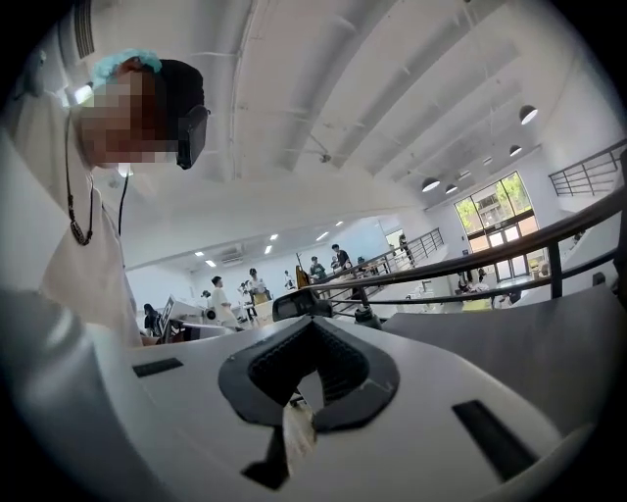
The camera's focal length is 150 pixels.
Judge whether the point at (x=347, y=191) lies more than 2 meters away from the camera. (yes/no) Yes.
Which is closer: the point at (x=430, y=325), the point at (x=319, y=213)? It's the point at (x=430, y=325).
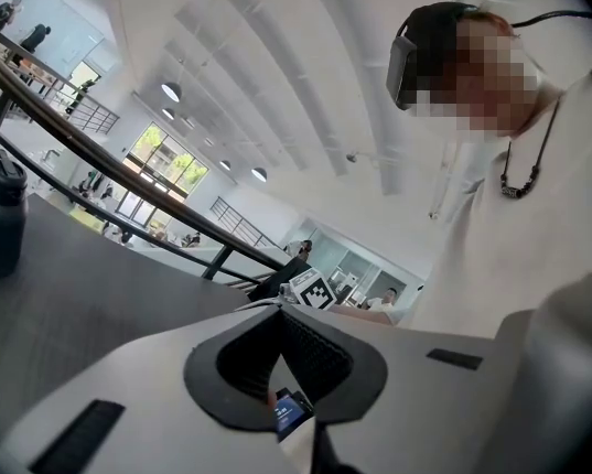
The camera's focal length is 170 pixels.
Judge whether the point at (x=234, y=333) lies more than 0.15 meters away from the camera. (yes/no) No.
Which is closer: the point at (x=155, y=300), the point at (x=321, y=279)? It's the point at (x=321, y=279).
